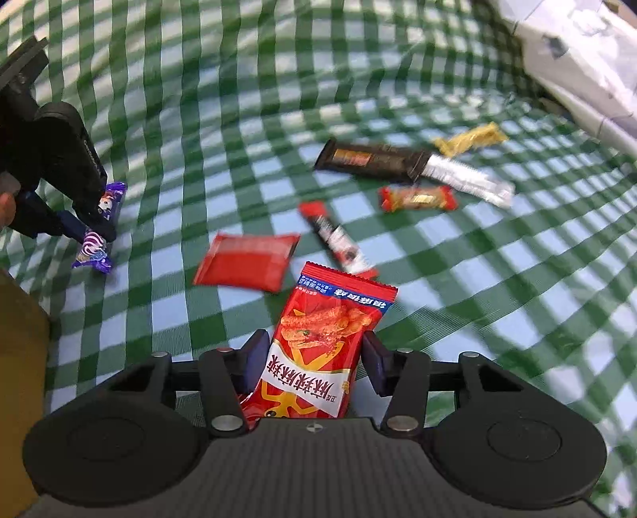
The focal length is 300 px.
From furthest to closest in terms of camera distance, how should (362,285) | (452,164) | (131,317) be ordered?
(452,164)
(131,317)
(362,285)

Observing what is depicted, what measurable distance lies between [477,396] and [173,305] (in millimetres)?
215

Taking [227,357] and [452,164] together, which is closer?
[227,357]

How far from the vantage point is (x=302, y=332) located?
142mm

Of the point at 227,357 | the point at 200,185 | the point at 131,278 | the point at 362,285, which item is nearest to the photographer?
the point at 227,357

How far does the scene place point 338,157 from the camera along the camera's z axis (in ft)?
1.002

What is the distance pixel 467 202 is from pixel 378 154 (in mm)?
106

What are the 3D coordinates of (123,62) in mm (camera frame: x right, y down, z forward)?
(-275, -293, 283)

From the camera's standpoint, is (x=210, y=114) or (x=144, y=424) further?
(x=210, y=114)

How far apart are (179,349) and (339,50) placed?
462 millimetres

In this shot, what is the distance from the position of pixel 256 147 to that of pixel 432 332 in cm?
32.0

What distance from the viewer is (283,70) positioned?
374 mm

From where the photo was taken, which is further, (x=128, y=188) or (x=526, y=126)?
(x=526, y=126)

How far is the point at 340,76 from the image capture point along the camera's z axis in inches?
15.72

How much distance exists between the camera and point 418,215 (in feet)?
0.850

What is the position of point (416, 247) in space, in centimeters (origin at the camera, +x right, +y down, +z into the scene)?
(8.3, -1.5, 23.3)

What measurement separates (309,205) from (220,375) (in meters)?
0.218

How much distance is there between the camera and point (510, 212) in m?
0.251

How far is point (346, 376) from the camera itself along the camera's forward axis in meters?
0.126

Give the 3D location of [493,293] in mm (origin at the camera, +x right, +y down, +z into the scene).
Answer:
(133, 20, 193)

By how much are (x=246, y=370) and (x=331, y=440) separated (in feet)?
0.162

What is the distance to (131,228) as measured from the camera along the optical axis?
0.934ft

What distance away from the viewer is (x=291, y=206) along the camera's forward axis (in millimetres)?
279
